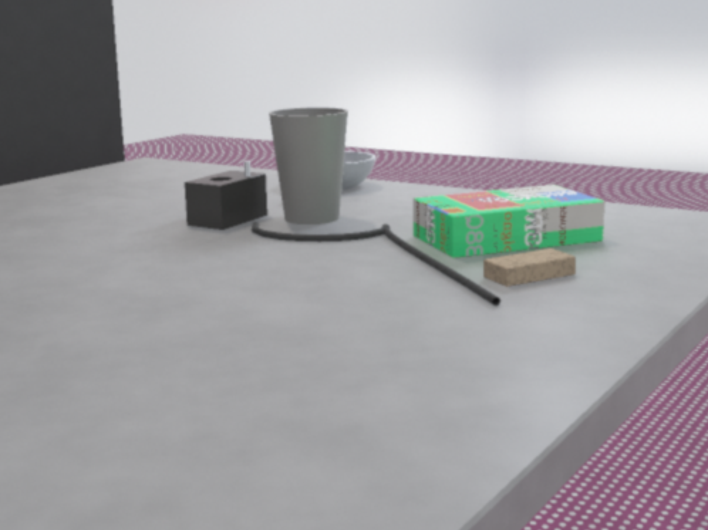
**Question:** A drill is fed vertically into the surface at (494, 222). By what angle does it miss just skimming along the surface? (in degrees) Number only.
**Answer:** 0

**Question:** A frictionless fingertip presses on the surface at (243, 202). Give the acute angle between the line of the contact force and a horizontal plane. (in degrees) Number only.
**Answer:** 0

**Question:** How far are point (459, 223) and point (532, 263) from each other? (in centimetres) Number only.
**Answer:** 9.1

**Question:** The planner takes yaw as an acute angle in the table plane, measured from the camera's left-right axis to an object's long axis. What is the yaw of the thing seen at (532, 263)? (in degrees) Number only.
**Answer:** 28

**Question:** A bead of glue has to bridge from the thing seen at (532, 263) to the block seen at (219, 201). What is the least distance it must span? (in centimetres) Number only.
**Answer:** 29.2

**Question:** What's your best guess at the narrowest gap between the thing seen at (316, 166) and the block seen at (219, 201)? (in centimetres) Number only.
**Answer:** 1.8

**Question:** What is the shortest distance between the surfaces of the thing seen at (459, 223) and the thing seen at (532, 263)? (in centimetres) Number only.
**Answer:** 5.3

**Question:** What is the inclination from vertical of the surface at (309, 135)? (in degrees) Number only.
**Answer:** 6

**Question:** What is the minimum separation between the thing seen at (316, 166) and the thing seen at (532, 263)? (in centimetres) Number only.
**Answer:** 23.7

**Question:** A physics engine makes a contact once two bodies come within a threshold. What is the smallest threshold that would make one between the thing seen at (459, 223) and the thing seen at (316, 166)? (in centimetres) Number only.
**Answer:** 9.7

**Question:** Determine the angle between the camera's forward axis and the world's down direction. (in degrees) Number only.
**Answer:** 75

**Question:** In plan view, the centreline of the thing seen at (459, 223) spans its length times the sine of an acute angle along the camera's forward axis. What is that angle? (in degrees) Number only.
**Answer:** 20

